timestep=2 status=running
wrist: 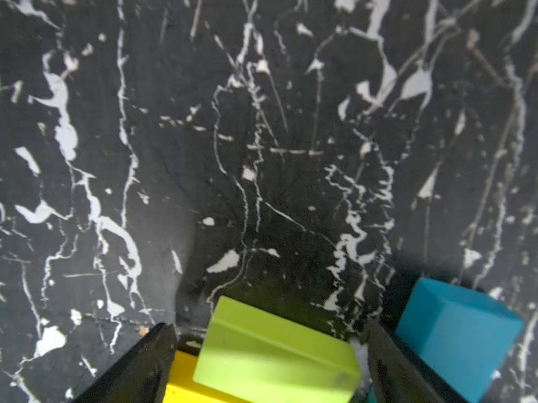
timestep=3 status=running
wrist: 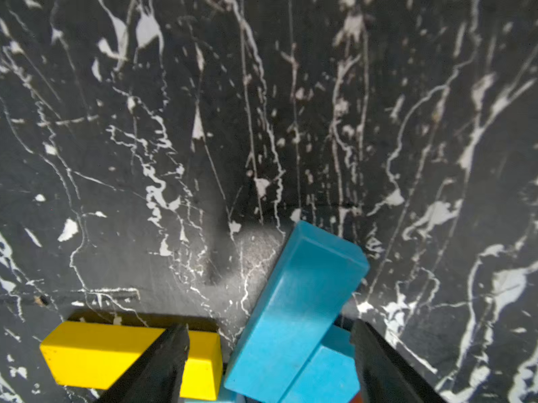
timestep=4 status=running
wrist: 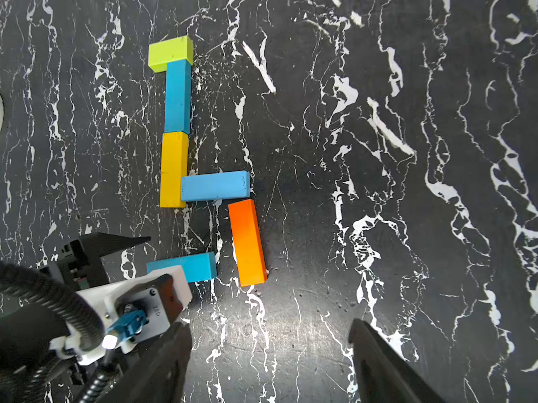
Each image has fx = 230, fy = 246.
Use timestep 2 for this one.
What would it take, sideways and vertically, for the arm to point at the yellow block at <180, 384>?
For the TCP to aim directly at the yellow block at <180, 384>, the required in-plane correction is 38 mm left and 15 mm down.
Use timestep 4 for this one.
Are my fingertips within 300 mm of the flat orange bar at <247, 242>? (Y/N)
Y
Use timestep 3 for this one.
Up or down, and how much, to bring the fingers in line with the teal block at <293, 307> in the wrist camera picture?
Measured in the wrist cam image, the teal block at <293, 307>'s vertical distance from the end effector's aim line is 9 mm up.
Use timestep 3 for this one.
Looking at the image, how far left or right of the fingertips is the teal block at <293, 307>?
Measured left/right from the fingertips, the teal block at <293, 307> sits 8 mm right.
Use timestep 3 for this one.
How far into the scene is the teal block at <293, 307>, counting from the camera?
The teal block at <293, 307> is at a depth of 95 mm.
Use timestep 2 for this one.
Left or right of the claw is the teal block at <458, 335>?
Compared with the jaws, the teal block at <458, 335> is off to the right.
